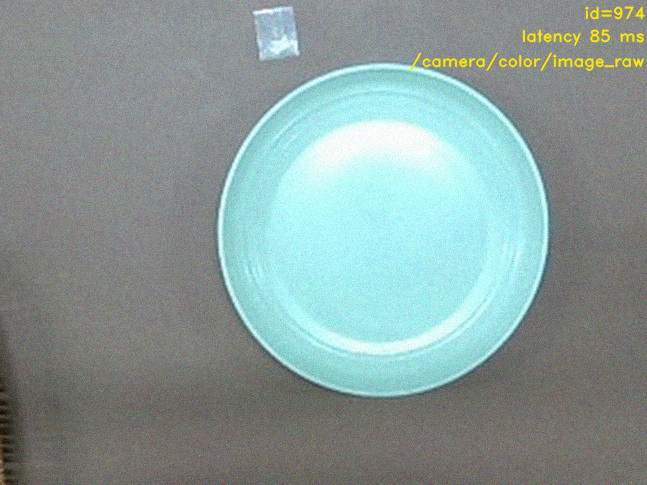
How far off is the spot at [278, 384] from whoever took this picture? approx. 55.2 cm
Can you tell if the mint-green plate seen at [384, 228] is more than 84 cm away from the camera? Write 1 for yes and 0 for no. 0
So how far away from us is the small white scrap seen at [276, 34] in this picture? approx. 54.1 cm
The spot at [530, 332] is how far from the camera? approx. 55.5 cm
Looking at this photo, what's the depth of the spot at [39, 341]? approx. 54.5 cm
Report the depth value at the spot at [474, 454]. approx. 55.8 cm
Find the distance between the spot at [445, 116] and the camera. approx. 53.7 cm
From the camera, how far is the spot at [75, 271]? approx. 54.4 cm
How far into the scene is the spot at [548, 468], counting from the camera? approx. 56.0 cm
